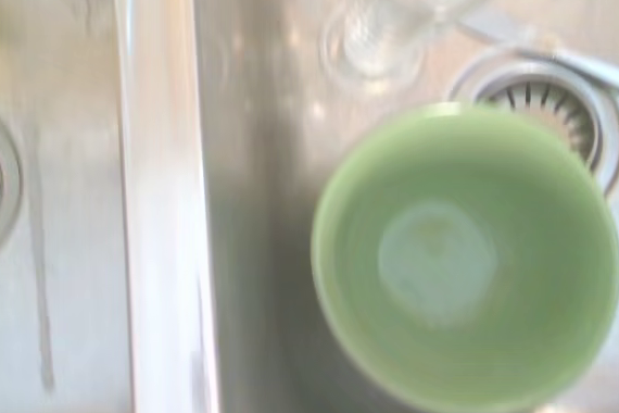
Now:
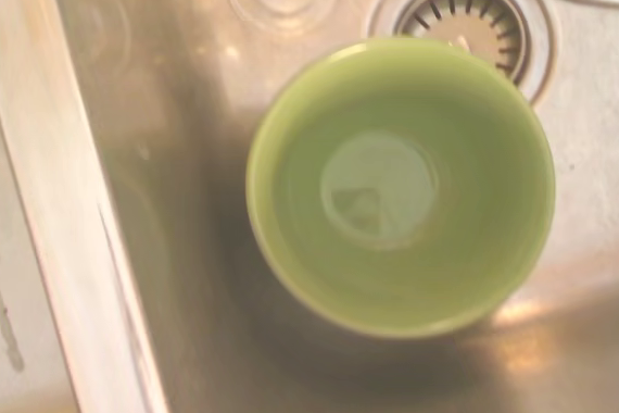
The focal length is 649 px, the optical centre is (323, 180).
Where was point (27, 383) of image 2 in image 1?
[53, 402]
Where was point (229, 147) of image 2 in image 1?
[295, 196]
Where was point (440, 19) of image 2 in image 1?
[514, 106]
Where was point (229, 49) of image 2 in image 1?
[312, 103]
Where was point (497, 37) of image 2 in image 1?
[570, 132]
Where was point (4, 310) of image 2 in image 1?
[47, 324]
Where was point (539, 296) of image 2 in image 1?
[585, 403]
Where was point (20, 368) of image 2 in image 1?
[49, 388]
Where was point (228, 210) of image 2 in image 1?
[284, 257]
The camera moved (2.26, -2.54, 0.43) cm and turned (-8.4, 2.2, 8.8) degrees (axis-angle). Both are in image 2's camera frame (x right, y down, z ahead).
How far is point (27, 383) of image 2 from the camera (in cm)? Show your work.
Same point in image 1: (53, 402)
Lens distortion: small
With the camera's turn undone = (53, 402) rotated by (8.4, -2.2, -8.8) degrees = (65, 342)
Shift in y = 342 − 383 = -41 px
Pixels from centre = 342 − 180 = 162 px
Depth = (focal length × move down − pixels from centre × move ahead) ÷ shift = (649 × (-2.54) − 162 × 0.43) ÷ (-41) = (-1648.46 − 69.66) ÷ (-41) = -1718.12 ÷ (-41) = 41.9 cm
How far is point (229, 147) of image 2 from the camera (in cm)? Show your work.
Same point in image 1: (295, 196)
Lens distortion: small
With the camera's turn undone = (295, 196) rotated by (8.4, -2.2, -8.8) degrees = (265, 107)
Shift in y = 107 − 147 = -40 px
Pixels from centre = 107 − 180 = -73 px
Depth = (focal length × move down − pixels from centre × move ahead) ÷ shift = (649 × (-2.54) − (-73) × 0.43) ÷ (-40) = (-1648.46 − (-31.39)) ÷ (-40) = -1617.07 ÷ (-40) = 40.4 cm
